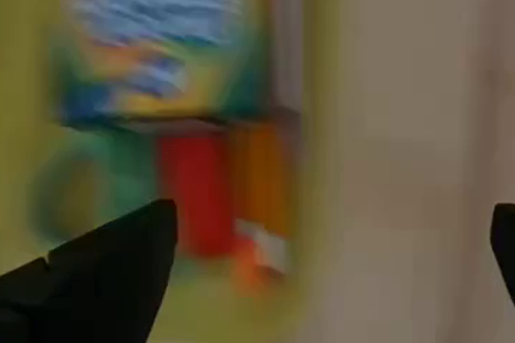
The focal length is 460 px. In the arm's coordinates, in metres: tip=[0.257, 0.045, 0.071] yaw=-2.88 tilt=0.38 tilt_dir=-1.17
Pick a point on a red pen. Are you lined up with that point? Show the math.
Red pen: pixel (195, 190)
Going straight down, the gripper lands at: (338, 200)
Error right in the picture ~ -0.053 m
Error up in the picture ~ 0.005 m
Picture right, in the arm's axes = (cos(yaw), sin(yaw)) = (cos(-2.88), sin(-2.88)) = (-0.966, -0.259)
Picture up, in the arm's axes = (-sin(yaw), cos(yaw)) = (0.259, -0.966)
Move = error right * picture right + error up * picture up = -0.053 * (-0.966, -0.259) + 0.005 * (0.259, -0.966) = (0.052, 0.009) m
Goal = tip + move = (0.257, 0.045) + (0.052, 0.009) = (0.309, 0.054) m
Distance to move = sqrt(0.052**2 + 0.009**2) = 0.053 m
Lined up (within 0.02 m)? 0.053 >= 0.02, so no
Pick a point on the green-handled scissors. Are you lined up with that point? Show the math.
Green-handled scissors: pixel (73, 185)
Going straight down, the gripper lands at: (338, 200)
Error right in the picture ~ -0.103 m
Error up in the picture ~ 0.007 m
Picture right, in the arm's axes = (cos(yaw), sin(yaw)) = (cos(-2.88), sin(-2.88)) = (-0.966, -0.259)
Picture up, in the arm's axes = (-sin(yaw), cos(yaw)) = (0.259, -0.966)
Move = error right * picture right + error up * picture up = -0.103 * (-0.966, -0.259) + 0.007 * (0.259, -0.966) = (0.101, 0.020) m
Goal = tip + move = (0.257, 0.045) + (0.101, 0.020) = (0.358, 0.065) m
Distance to move = sqrt(0.101**2 + 0.020**2) = 0.103 m
Lined up (within 0.02 m)? 0.103 >= 0.02, so no
